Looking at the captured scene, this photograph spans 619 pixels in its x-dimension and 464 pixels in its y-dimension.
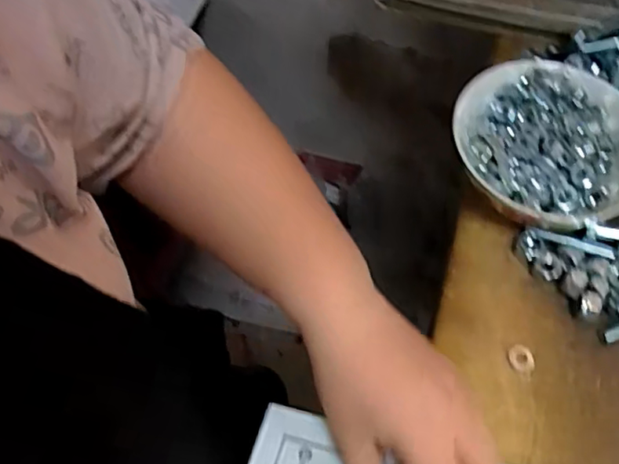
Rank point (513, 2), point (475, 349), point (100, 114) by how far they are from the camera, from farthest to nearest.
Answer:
point (513, 2) → point (475, 349) → point (100, 114)

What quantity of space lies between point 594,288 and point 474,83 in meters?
0.16

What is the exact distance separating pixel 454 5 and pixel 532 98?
0.441 feet

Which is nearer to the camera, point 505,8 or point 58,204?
point 58,204

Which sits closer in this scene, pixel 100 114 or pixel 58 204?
pixel 58 204

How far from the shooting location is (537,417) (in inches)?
13.57

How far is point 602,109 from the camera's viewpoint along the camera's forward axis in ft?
1.34

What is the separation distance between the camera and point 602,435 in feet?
1.11

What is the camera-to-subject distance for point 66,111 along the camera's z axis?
0.23 metres

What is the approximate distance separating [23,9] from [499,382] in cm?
30.1

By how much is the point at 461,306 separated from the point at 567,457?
4.35 inches

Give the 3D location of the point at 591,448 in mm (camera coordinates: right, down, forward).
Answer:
(167, 128, 335)

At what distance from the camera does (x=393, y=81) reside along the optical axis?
94.5cm

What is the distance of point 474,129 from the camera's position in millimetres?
409

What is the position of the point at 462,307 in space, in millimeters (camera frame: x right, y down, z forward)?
(101, 50, 384)

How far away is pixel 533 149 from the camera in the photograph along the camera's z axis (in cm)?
39.1

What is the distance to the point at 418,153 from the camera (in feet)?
3.32

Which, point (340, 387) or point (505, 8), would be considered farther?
point (505, 8)

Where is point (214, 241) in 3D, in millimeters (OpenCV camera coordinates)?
(-48, 5, 331)

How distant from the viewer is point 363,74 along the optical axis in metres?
0.95

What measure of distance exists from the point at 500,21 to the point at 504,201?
0.708 ft

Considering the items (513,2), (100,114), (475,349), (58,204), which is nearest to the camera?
(58,204)
